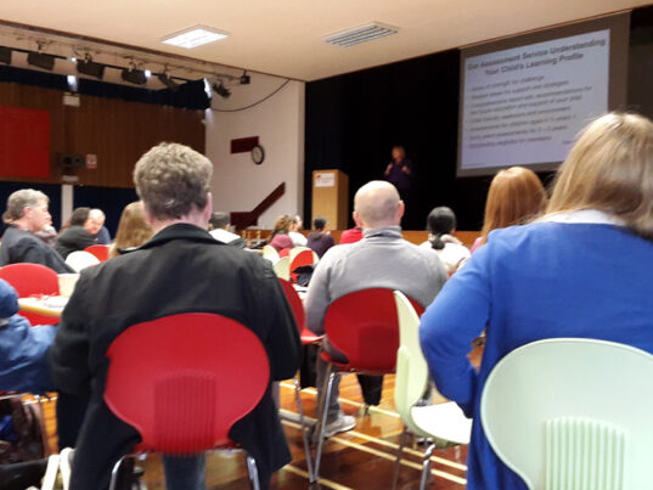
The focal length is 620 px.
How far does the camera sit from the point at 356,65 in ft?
35.8

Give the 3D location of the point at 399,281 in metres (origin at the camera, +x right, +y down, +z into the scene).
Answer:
(0.32, 0.16, 2.74)

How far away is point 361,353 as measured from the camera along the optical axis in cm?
262

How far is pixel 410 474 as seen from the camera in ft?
9.41

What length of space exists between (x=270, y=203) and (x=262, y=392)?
1127cm

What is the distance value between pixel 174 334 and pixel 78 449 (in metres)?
0.43

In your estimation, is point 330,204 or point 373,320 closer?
point 373,320

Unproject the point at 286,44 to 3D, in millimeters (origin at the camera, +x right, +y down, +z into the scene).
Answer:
(-629, -3132, 9659)

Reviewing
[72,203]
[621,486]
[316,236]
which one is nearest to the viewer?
[621,486]

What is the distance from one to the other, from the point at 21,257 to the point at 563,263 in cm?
333

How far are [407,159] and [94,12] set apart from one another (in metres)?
5.33

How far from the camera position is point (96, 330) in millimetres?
1482

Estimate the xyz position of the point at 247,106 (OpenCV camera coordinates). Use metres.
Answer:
(-1.71, -3.00, 13.36)

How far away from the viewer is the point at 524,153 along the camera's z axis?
351 inches

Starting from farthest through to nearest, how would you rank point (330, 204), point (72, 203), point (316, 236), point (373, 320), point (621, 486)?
1. point (72, 203)
2. point (330, 204)
3. point (316, 236)
4. point (373, 320)
5. point (621, 486)

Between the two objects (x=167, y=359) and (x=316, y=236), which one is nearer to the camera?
(x=167, y=359)

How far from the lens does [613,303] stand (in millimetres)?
1199

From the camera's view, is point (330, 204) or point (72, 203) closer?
point (330, 204)

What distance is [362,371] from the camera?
269cm

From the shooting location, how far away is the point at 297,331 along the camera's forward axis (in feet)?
5.73

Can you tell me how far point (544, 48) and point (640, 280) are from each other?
8.41 m

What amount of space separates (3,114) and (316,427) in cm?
1166

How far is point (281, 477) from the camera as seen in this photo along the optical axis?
282 cm
